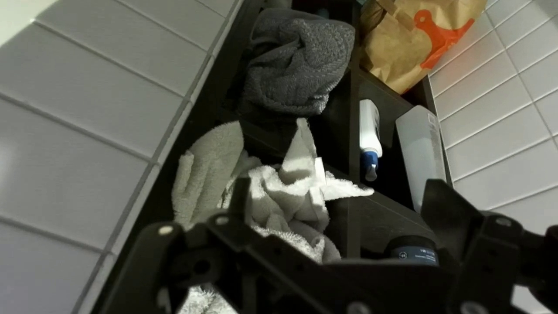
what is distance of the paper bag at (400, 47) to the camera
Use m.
0.574 meters
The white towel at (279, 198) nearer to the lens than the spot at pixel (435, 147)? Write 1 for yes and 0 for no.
1
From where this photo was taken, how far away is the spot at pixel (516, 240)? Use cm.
10.5 centimeters
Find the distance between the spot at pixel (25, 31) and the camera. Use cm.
22.9 centimeters
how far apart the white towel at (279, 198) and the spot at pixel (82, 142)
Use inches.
6.9 inches
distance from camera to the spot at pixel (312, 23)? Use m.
0.449 meters
